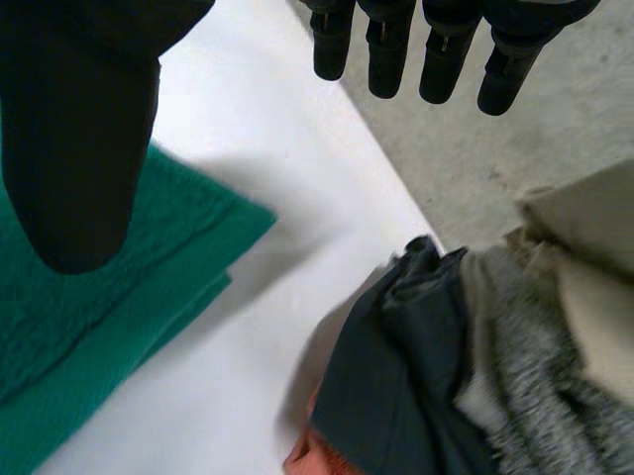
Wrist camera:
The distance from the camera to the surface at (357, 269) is 31.4 cm.
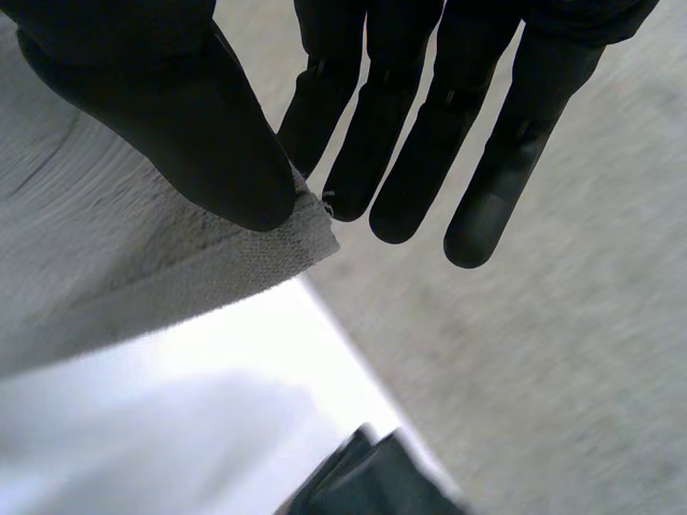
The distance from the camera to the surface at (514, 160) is 11.6 cm.
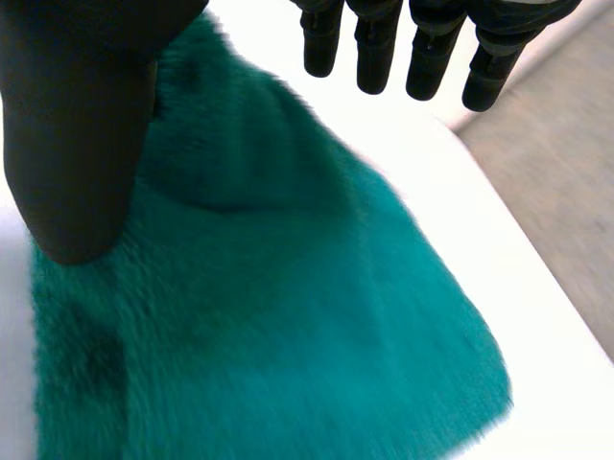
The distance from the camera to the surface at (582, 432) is 32.0 cm.
